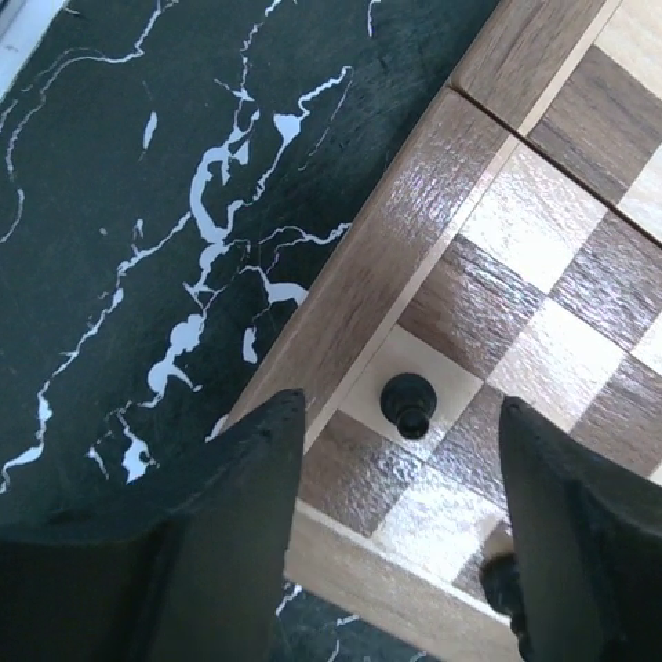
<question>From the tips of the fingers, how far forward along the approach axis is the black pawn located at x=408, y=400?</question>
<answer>1 centimetre along the approach axis.</answer>
